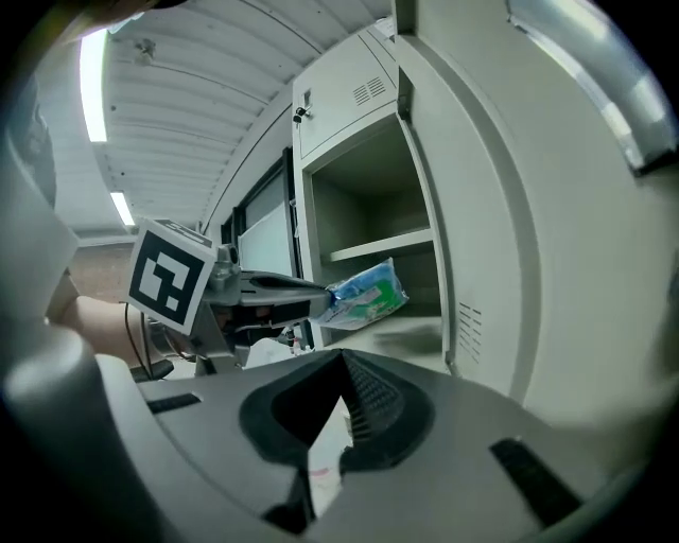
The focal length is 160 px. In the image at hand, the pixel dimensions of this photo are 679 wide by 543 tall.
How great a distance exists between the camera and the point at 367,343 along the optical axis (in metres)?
0.33

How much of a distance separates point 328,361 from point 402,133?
38.8 centimetres

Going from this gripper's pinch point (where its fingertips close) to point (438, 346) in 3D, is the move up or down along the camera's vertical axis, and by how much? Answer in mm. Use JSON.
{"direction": "down", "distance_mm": 89}

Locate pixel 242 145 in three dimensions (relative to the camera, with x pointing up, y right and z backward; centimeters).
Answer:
(165.1, -130.2, -158.2)

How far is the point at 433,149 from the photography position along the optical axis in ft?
0.51

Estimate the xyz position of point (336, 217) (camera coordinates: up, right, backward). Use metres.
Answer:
(0.159, -0.015, -0.460)

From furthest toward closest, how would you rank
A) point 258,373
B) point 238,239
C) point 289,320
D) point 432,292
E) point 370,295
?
point 238,239 > point 432,292 > point 370,295 > point 289,320 > point 258,373

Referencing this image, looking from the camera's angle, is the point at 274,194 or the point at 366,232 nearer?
the point at 366,232

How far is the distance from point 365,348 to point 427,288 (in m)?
0.40

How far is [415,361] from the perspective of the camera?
0.768 ft

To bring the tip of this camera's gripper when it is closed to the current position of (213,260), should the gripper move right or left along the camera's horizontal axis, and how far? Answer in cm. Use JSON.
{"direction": "left", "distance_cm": 7.8}

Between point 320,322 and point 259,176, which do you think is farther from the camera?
point 259,176

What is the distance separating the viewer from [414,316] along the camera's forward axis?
460mm

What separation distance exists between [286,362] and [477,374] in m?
0.19

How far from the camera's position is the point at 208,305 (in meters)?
0.10

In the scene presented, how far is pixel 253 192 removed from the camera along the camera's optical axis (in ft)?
7.46

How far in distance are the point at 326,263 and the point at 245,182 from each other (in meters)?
2.62

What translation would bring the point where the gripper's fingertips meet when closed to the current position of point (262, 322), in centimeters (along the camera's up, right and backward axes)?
(0.5, -6.7, -3.2)

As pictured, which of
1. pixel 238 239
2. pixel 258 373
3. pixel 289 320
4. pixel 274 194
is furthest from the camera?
pixel 238 239

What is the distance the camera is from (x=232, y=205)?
262.9 centimetres

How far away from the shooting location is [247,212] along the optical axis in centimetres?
254.6

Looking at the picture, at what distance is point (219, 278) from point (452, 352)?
292mm

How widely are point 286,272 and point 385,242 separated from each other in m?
1.58

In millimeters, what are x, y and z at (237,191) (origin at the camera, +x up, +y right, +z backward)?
(1345, -1753, -2248)

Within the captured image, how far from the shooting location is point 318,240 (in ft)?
1.25

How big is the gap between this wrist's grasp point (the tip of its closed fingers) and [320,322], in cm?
9.8

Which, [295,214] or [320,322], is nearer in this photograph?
[320,322]
